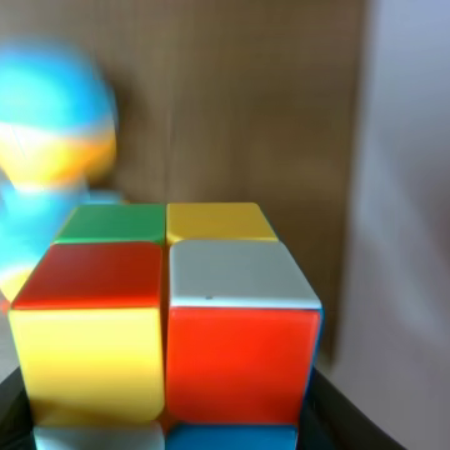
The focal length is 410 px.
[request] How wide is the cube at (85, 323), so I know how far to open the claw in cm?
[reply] 2.4 centimeters
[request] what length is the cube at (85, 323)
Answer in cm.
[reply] 3.4 centimeters
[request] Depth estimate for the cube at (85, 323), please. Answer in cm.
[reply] 6.6 centimeters
